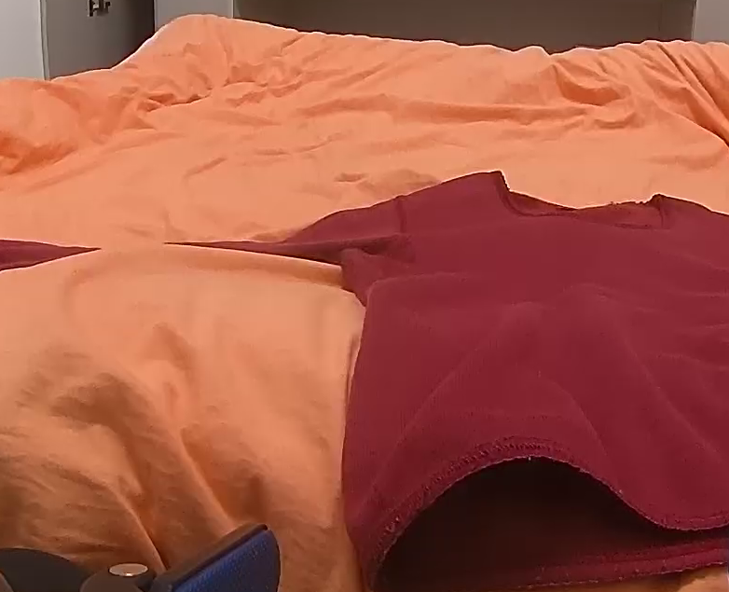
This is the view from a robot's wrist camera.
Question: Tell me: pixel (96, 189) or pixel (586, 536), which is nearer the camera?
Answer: It looks like pixel (586, 536) is nearer.

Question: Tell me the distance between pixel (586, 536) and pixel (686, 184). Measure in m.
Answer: 0.683 m or so.

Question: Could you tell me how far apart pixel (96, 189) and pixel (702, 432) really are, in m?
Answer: The distance is about 0.728 m.

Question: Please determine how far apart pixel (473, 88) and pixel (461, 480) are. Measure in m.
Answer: Estimated: 1.012 m.

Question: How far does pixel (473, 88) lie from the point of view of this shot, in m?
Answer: Close to 1.134 m.

